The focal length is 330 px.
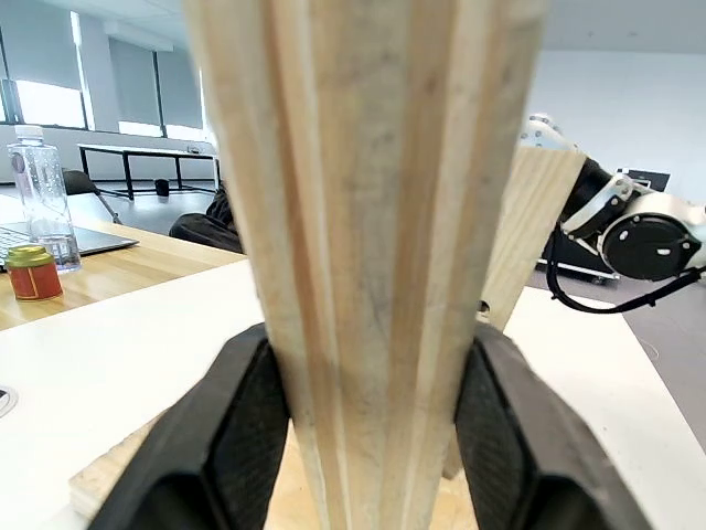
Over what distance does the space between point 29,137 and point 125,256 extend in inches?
8.55

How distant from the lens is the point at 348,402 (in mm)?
76

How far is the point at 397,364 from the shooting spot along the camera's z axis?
70mm

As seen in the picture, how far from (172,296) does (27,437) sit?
240 mm

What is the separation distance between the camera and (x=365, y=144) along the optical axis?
4.8 cm

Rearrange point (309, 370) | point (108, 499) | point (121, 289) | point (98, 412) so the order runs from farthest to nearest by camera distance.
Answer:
point (121, 289) → point (98, 412) → point (309, 370) → point (108, 499)

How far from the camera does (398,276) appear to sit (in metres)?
0.06

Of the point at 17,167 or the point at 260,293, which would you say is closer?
the point at 260,293

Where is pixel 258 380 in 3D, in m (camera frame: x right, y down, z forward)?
(-0.022, 0.019, 0.069)

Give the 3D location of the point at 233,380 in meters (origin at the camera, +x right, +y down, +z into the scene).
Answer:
(-0.025, 0.018, 0.065)

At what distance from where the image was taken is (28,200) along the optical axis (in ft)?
1.72

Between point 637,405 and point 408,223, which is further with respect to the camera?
point 637,405

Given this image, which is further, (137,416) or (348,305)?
(137,416)

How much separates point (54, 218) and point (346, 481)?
0.70m

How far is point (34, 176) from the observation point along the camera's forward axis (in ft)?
1.69

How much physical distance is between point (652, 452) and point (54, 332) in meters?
0.59

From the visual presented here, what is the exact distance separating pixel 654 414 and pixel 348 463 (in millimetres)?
402

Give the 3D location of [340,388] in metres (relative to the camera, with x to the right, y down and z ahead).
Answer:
(-0.005, 0.022, 0.074)

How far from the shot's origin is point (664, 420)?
1.095ft

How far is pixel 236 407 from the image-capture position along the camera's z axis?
60 mm

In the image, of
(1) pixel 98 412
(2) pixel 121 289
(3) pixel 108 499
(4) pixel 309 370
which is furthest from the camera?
(2) pixel 121 289

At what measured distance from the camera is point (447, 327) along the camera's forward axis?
66 millimetres

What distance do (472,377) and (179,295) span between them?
475 millimetres
